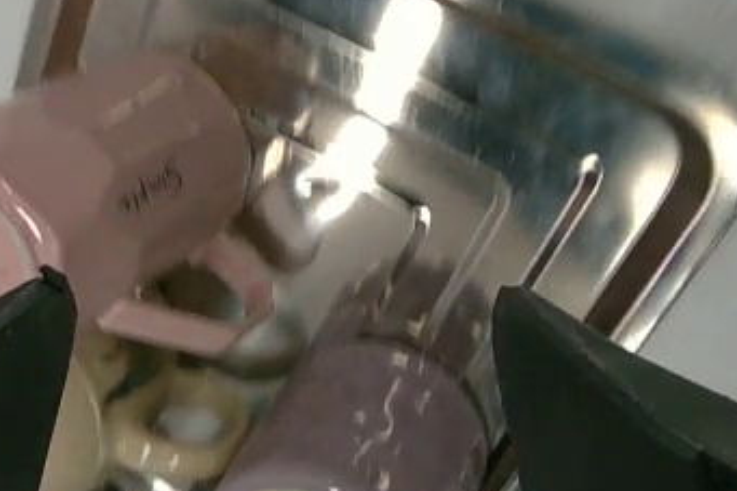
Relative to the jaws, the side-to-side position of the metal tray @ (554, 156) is 0.088 m right.
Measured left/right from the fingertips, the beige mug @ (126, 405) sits 0.065 m left.
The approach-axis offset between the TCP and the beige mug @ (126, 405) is 0.064 m.
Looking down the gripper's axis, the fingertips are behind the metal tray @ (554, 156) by 0.118 m.
